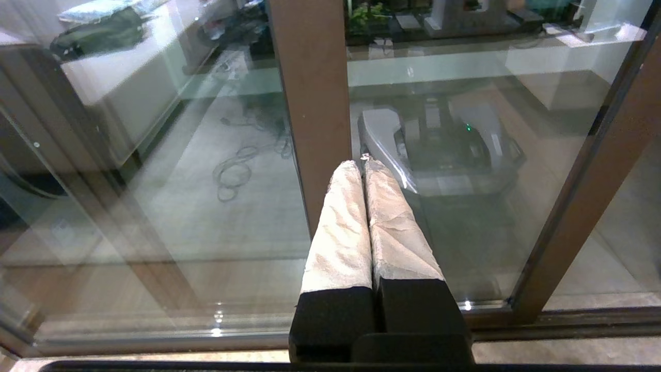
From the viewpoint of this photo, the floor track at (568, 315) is 37.7 in away.
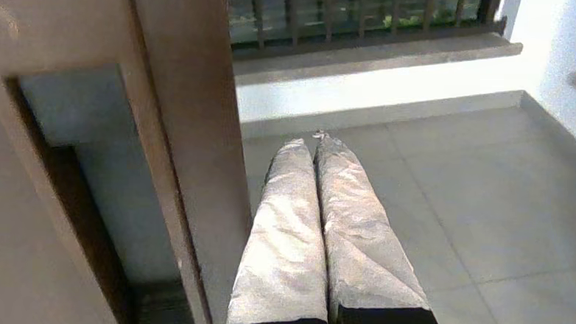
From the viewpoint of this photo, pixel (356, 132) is 76.6 in away.
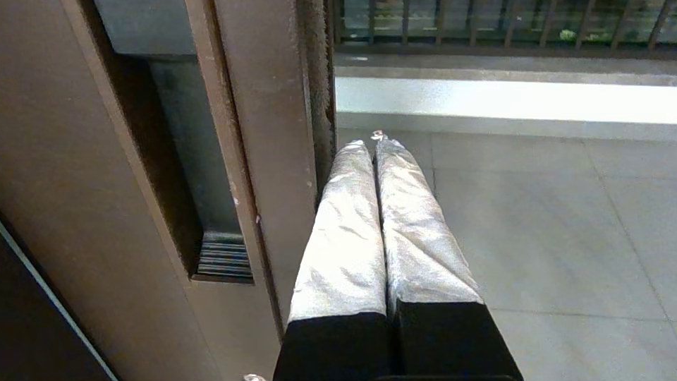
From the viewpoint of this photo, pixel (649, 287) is 53.3 in away.
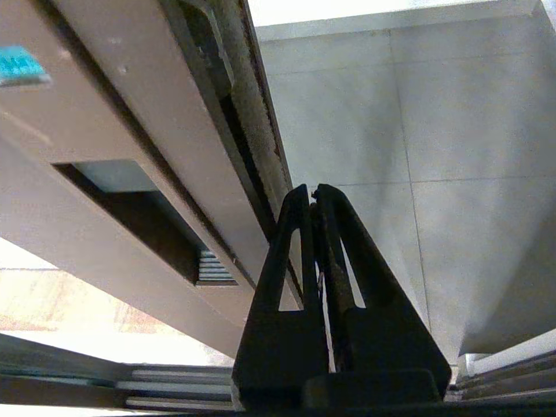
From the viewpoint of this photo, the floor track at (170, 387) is 40.8 in away.
